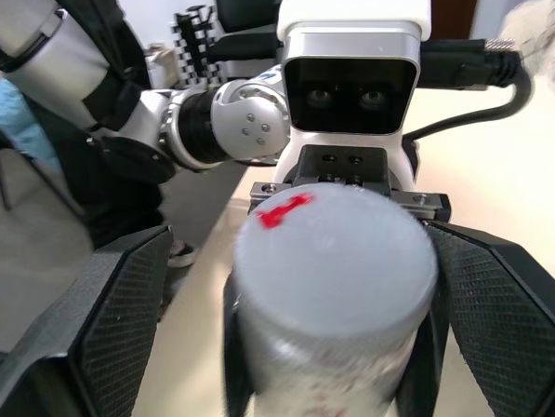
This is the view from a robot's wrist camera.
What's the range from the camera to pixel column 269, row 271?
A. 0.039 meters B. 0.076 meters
B. 0.076 meters
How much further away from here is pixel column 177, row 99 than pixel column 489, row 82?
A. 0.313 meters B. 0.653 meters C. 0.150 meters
C. 0.150 meters
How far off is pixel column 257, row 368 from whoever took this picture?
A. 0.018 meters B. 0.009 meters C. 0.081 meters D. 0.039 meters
C. 0.081 meters
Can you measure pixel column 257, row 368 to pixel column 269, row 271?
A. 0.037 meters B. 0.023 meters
B. 0.023 meters
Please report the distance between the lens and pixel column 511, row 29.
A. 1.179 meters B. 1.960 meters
A. 1.179 meters
